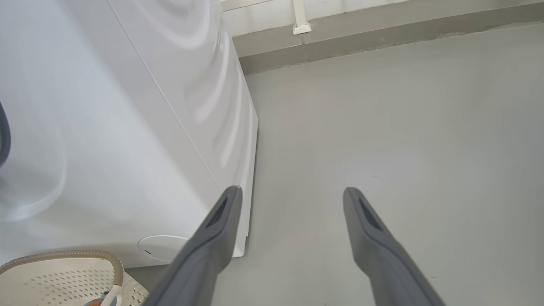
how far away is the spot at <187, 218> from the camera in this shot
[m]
0.35 m

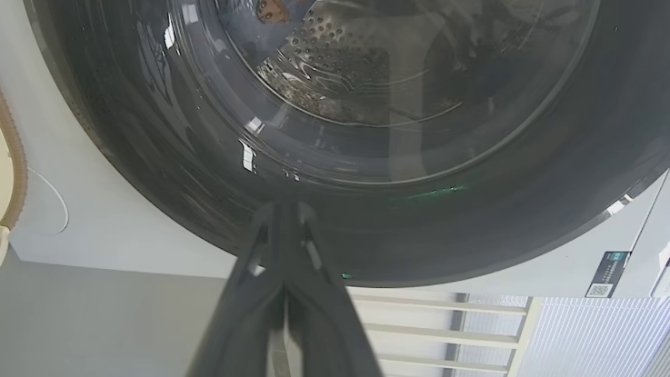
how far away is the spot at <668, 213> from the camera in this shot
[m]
0.40 m

